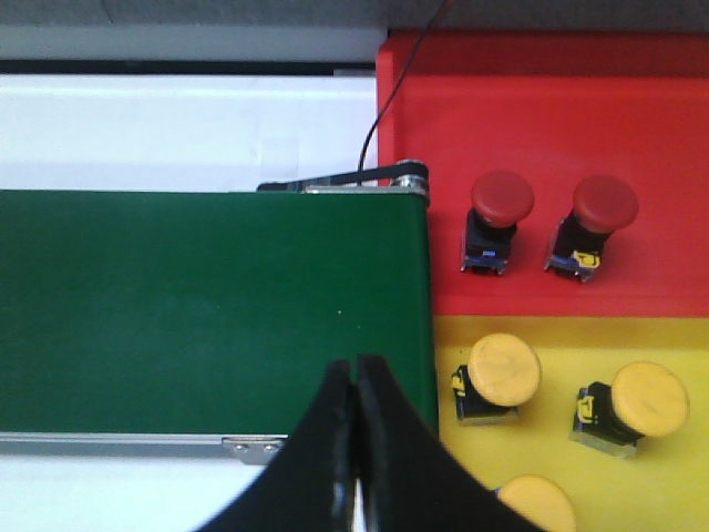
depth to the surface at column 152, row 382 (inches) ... 12
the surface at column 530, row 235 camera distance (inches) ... 16
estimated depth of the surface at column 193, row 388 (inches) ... 11
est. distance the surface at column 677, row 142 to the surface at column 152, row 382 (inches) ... 17
